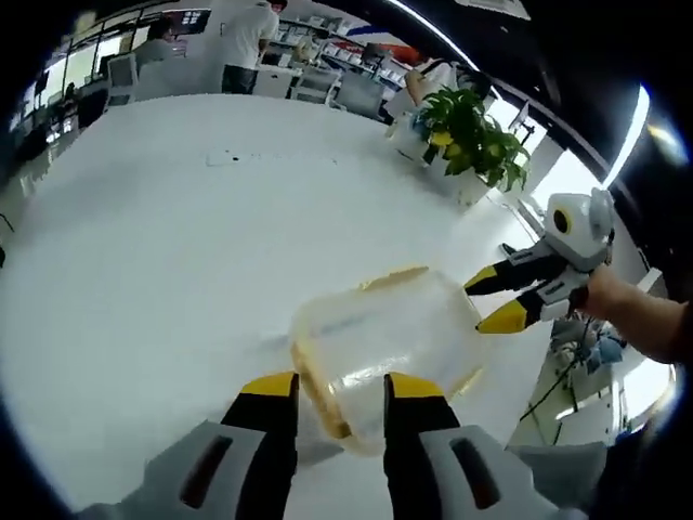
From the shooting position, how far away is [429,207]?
500 mm

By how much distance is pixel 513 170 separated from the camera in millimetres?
466

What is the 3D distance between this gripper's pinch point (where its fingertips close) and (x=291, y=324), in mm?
93

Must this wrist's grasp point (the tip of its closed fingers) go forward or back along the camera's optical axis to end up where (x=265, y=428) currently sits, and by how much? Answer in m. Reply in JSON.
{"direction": "back", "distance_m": 0.064}

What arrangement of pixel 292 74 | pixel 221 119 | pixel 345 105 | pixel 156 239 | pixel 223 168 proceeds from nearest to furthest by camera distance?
pixel 156 239, pixel 223 168, pixel 221 119, pixel 345 105, pixel 292 74

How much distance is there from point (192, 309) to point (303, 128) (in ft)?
1.825

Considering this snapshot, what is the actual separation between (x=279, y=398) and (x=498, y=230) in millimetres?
854

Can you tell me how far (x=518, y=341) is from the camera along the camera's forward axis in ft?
1.086

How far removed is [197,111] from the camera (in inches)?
16.79

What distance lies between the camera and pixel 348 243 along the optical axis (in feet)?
1.003

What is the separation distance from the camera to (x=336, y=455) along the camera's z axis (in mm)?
142

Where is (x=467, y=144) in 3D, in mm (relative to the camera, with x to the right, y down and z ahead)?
(326, -326, 479)

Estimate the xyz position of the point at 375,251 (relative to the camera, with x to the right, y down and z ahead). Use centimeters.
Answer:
(4.3, -2.3, 31.6)

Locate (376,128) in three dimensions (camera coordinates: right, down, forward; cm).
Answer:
(14.0, -60.2, 85.3)

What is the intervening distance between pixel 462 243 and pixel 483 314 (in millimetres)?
190

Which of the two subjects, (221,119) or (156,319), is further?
(221,119)

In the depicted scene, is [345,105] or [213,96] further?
[345,105]

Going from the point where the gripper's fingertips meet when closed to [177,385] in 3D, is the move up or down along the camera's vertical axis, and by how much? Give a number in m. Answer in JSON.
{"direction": "down", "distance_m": 0.042}

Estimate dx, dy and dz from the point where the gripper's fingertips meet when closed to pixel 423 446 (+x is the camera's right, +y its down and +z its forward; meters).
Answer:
(0.025, -0.001, -0.078)

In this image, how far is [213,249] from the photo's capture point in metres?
0.219

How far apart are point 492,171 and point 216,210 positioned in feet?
2.214

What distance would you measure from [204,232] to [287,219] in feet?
0.359

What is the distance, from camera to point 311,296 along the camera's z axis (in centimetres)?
23.3

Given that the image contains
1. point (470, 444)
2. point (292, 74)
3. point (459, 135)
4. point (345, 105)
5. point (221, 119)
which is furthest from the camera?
point (292, 74)

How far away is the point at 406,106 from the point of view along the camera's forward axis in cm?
111.9

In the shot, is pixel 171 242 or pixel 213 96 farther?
pixel 213 96

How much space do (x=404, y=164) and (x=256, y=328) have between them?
0.651 meters
